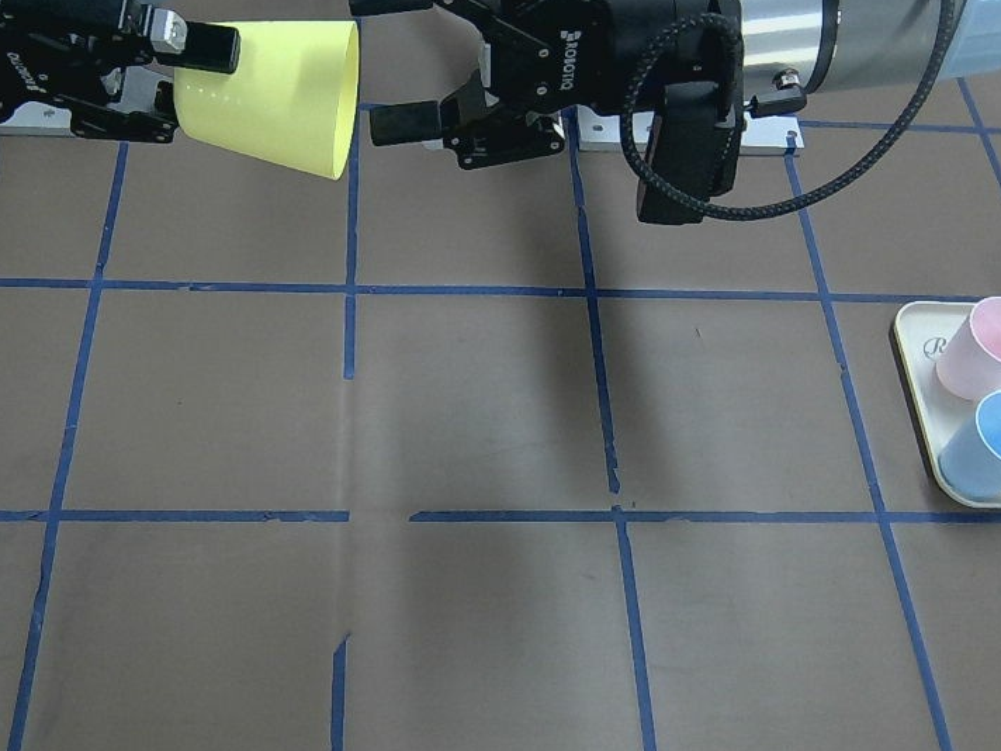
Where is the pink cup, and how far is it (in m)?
(998, 338), 0.923 m
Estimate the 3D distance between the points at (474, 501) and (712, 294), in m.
0.334
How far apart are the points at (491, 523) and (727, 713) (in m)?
0.243
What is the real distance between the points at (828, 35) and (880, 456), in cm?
55.9
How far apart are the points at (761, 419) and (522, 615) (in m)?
0.300
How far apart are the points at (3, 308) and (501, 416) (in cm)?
48.8
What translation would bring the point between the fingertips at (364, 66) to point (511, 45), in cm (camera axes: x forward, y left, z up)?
-2.7, -7.0, 0.1
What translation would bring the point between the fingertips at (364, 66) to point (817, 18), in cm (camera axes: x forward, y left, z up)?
-3.7, -21.0, 1.0
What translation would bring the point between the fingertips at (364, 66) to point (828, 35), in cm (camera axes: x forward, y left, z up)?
-3.3, -21.7, 0.4
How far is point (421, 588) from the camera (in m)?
0.826
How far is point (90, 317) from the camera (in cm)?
94.1
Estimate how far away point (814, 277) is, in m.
0.998
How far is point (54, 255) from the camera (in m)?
0.976
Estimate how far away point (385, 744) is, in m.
0.763
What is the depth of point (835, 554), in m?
0.854
